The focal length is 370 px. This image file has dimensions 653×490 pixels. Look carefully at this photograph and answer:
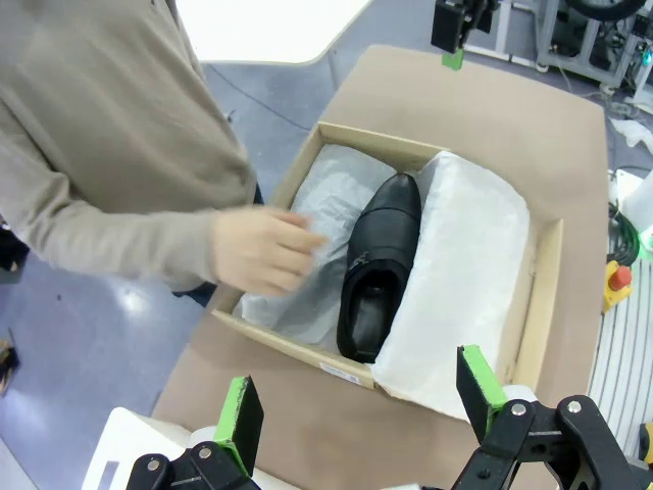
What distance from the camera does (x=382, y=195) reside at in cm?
51.8

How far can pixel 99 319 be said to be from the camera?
5.564 ft

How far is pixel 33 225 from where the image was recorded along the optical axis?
1.179 ft

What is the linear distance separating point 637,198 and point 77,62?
1043 millimetres

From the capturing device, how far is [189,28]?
3.495ft

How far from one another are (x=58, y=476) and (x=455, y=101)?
2387 mm

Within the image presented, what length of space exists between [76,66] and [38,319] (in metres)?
2.149

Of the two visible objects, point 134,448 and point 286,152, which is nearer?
point 134,448

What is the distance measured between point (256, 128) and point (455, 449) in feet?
6.342

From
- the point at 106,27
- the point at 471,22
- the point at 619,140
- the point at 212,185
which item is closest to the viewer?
the point at 471,22

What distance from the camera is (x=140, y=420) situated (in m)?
0.363

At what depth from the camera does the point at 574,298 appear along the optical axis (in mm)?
487

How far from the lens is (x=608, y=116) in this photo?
5.503 feet

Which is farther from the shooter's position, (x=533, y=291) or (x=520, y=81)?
(x=520, y=81)

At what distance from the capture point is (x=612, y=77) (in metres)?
1.637

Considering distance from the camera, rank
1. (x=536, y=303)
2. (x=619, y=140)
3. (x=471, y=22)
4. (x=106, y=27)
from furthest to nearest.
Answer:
(x=619, y=140)
(x=536, y=303)
(x=106, y=27)
(x=471, y=22)

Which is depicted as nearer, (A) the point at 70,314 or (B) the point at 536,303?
(B) the point at 536,303

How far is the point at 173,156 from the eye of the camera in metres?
0.526

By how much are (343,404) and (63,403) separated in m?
1.884

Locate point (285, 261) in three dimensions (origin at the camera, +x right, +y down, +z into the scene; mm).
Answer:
(-42, 11, 377)

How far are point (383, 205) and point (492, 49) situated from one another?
2238 mm

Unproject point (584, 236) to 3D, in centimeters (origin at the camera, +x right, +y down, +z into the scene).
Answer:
(44.1, -2.5, 52.8)

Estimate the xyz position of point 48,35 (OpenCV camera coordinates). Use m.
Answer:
(-0.334, -0.258, 0.297)
